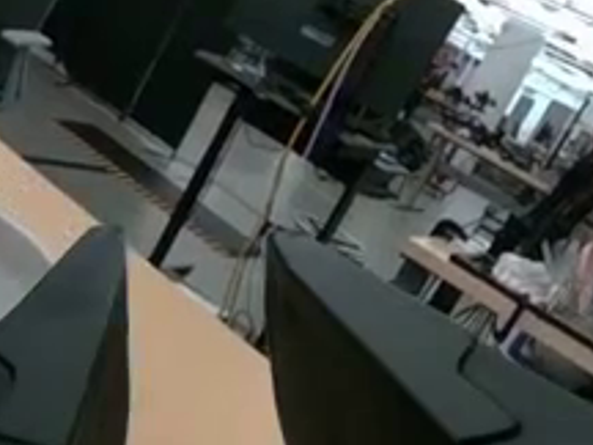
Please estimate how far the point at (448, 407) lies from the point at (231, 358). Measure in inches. 47.7 in.
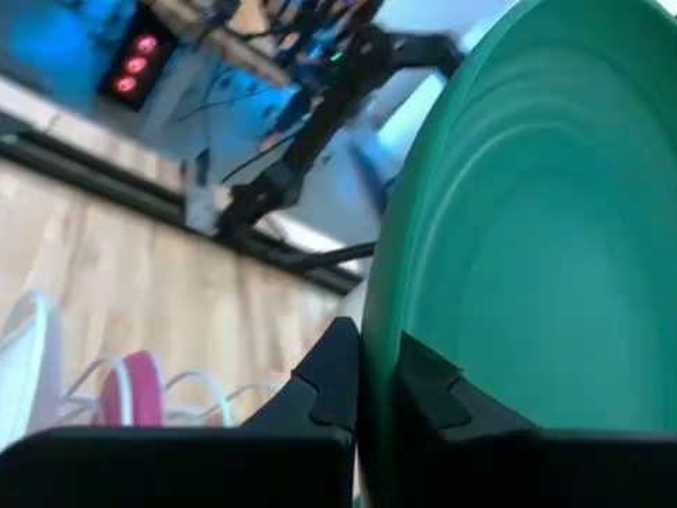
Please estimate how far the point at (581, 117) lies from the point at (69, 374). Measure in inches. 19.3 in.
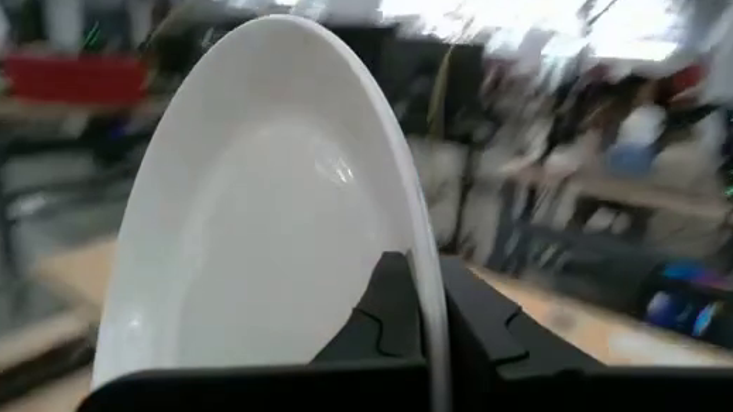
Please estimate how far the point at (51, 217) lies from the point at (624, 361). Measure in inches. 140.3 in.
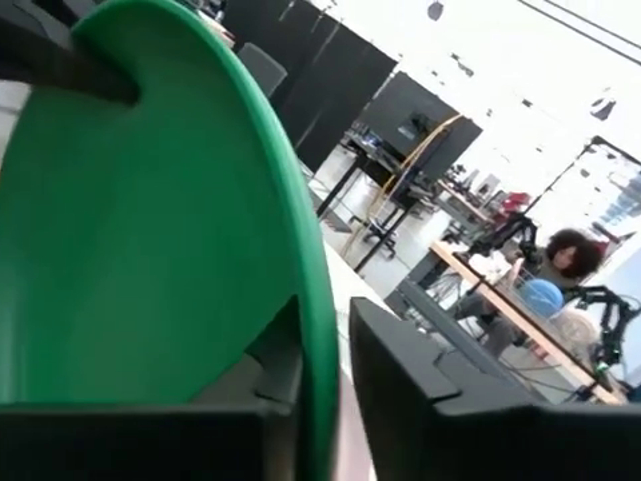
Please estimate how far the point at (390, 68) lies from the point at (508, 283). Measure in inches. 134.2 in.
